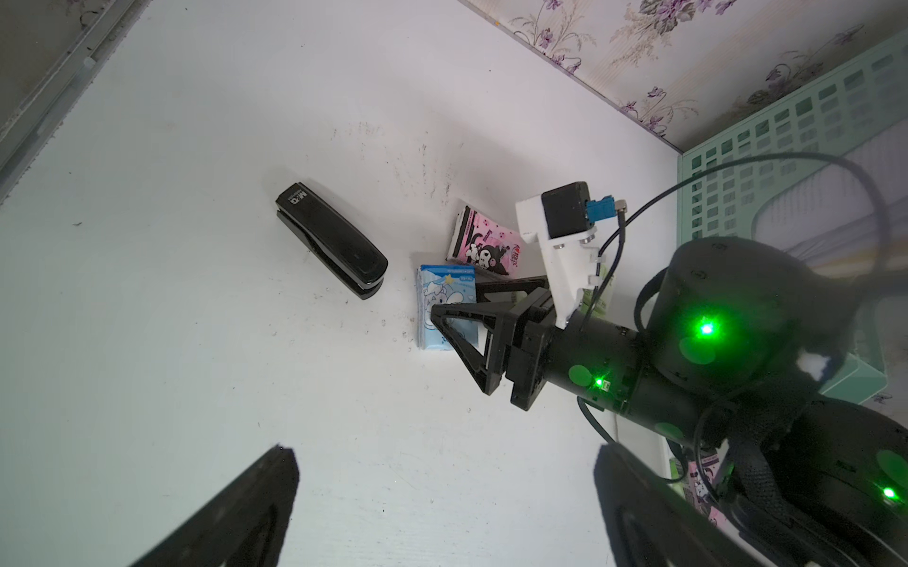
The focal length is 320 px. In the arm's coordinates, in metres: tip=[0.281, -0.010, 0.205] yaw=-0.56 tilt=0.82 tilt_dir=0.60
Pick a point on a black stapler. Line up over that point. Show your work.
Black stapler: at (332, 241)
Where the gripper would land: (357, 402)
Offset right in the picture ~ -0.033 m
Offset up in the picture ~ 0.119 m
Picture right, in the arm's axes = (cos(yaw), sin(yaw)) = (cos(-0.56), sin(-0.56)) = (0.847, -0.531)
Picture up, in the arm's axes = (-sin(yaw), cos(yaw)) = (0.531, 0.847)
Move = offset right * picture right + offset up * picture up = -0.033 * (0.847, -0.531) + 0.119 * (0.531, 0.847) = (0.035, 0.118) m
Target = tip + move = (0.281, -0.010) + (0.035, 0.118) = (0.316, 0.108) m
Length of the move = sqrt(0.035**2 + 0.118**2) = 0.123 m
Lined up to begin with (within 0.02 m)? 0.123 >= 0.02, so no
